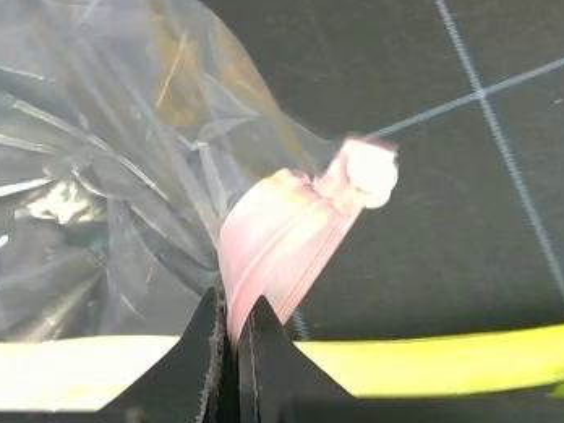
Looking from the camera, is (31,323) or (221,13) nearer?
(31,323)

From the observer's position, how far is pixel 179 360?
4.06 inches

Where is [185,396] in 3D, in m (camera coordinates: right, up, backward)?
(-0.013, -0.026, -0.087)

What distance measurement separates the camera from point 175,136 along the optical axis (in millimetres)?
233

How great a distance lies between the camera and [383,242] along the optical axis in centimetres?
25.8

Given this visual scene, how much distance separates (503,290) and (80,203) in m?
0.171

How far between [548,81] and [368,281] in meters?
0.117

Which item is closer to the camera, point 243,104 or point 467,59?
point 243,104

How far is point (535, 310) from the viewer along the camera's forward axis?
0.264m

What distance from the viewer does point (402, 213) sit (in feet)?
0.855

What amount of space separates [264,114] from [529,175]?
115 millimetres

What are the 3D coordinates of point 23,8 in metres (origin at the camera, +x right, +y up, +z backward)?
(-0.097, 0.076, -0.235)

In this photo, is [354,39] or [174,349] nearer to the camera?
[174,349]

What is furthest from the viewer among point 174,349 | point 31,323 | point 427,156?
point 427,156

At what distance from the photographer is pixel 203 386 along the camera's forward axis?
91 mm

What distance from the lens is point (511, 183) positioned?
26.9 cm

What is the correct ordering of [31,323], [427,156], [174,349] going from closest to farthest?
[174,349] → [31,323] → [427,156]

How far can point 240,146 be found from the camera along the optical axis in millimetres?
233

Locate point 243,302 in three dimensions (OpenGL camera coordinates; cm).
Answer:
(-0.8, -1.9, -13.3)

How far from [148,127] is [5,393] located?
0.105 m

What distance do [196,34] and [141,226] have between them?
0.264 ft

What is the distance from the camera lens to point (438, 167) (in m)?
0.266

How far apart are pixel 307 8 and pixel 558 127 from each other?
0.118 metres
